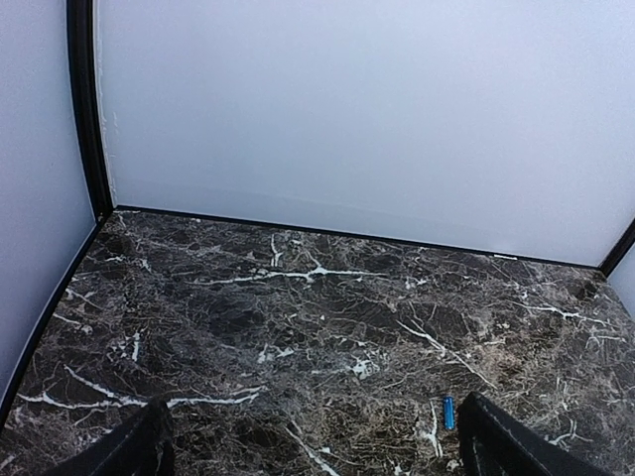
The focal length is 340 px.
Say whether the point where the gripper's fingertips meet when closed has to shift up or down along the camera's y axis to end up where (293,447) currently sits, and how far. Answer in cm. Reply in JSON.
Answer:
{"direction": "down", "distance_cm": 15.3}

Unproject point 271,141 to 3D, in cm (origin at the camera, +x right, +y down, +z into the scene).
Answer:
(-5.6, -14.6, 49.1)

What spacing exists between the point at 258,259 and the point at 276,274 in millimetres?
38

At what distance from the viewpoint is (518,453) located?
57 mm

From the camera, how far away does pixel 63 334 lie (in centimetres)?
33.0

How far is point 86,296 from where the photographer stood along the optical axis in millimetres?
379

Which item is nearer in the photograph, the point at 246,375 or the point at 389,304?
the point at 246,375

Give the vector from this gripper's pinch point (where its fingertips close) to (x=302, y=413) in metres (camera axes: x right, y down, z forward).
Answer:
(-0.010, 0.128, 0.234)

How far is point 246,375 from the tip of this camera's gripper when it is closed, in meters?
0.28

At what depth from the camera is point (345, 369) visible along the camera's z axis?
14.83 inches

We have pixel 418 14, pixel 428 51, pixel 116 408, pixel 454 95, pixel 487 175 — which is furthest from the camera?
pixel 487 175

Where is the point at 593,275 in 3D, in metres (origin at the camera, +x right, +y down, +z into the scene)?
(0.699, 0.088, 0.630)

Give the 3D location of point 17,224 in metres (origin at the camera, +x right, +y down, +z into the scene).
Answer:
(-0.367, -0.019, 0.319)

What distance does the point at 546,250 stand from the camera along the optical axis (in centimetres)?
64.2

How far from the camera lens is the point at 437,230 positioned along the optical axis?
23.55 inches

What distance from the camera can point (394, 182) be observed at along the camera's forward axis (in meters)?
0.54

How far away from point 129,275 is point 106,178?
20.9cm

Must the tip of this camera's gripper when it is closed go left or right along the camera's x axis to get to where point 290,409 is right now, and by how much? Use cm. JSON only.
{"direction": "left", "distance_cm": 2.2}

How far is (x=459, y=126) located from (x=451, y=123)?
0.050 ft

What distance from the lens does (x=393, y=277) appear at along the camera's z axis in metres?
0.51

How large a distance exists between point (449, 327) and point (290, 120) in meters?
0.38

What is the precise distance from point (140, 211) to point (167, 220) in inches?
2.22

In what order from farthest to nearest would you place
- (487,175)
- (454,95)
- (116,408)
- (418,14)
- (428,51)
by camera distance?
(487,175)
(454,95)
(428,51)
(418,14)
(116,408)

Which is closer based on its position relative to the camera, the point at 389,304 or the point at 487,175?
the point at 389,304

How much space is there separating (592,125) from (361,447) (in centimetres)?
65.3

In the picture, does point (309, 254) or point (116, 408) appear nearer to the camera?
point (116, 408)

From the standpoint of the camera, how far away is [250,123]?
0.47m
